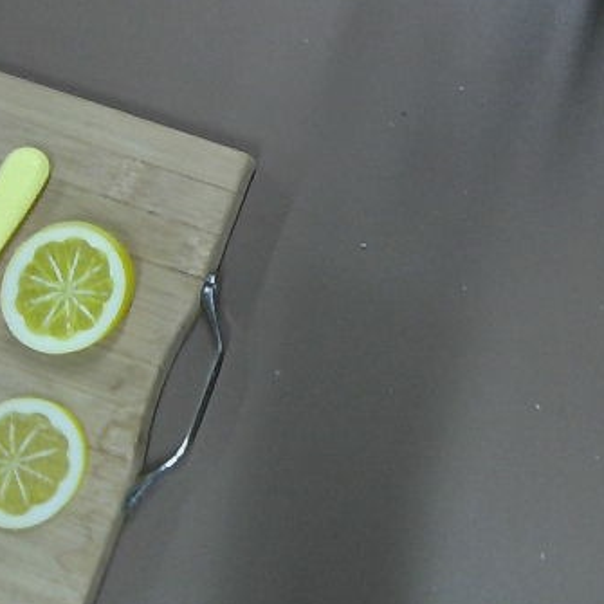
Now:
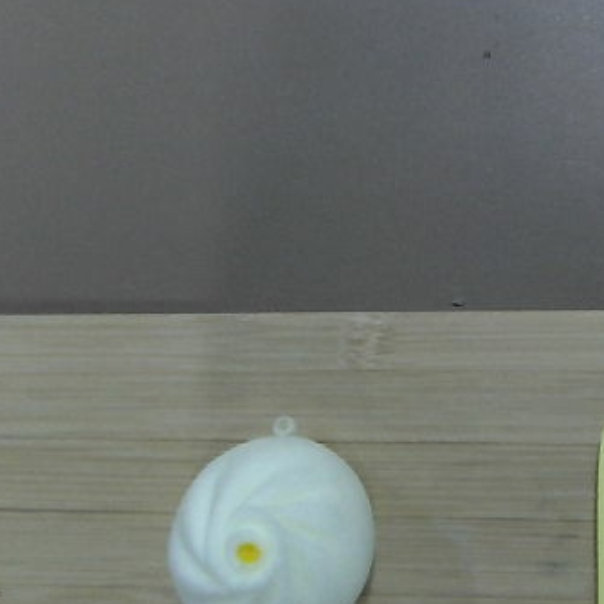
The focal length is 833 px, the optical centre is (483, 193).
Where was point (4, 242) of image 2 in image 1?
out of view
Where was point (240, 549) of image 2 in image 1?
out of view
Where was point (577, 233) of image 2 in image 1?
[74, 41]
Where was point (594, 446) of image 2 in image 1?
[7, 164]
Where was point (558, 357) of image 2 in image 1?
[9, 106]
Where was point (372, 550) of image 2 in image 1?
out of view
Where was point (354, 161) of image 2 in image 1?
out of view
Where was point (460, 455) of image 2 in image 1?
out of view
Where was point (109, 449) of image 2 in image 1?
out of view
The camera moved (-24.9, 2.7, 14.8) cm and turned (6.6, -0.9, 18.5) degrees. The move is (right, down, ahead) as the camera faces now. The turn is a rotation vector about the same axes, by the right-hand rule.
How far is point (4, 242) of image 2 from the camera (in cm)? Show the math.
Match in image 1: out of view, so can't triangulate
Depth ≈ 31.4 cm
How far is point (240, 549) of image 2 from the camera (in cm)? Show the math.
Match in image 1: out of view, so can't triangulate
Depth ≈ 22.8 cm
